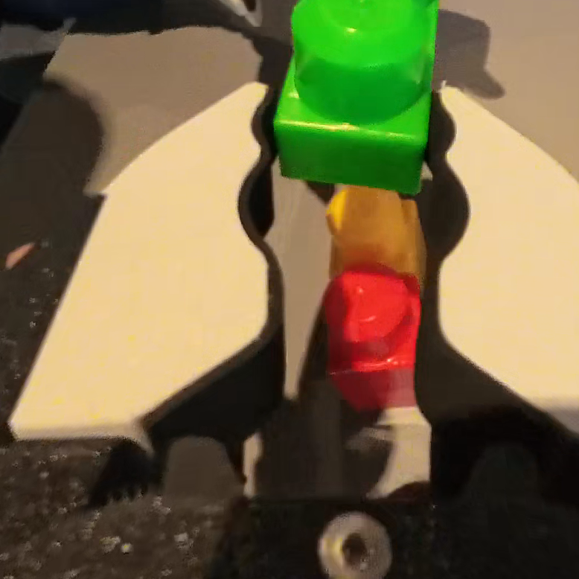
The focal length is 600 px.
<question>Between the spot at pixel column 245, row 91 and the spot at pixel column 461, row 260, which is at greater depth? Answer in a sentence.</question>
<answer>It's the spot at pixel column 245, row 91.</answer>
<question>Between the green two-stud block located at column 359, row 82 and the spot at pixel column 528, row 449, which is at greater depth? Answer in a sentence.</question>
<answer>It's the green two-stud block located at column 359, row 82.</answer>
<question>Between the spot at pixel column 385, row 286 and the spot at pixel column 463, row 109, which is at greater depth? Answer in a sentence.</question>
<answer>It's the spot at pixel column 385, row 286.</answer>
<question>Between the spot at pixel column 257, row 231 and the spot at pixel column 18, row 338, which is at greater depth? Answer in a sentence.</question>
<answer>It's the spot at pixel column 257, row 231.</answer>
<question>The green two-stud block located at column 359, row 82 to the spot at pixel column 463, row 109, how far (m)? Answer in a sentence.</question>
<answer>I get 0.023 meters.</answer>
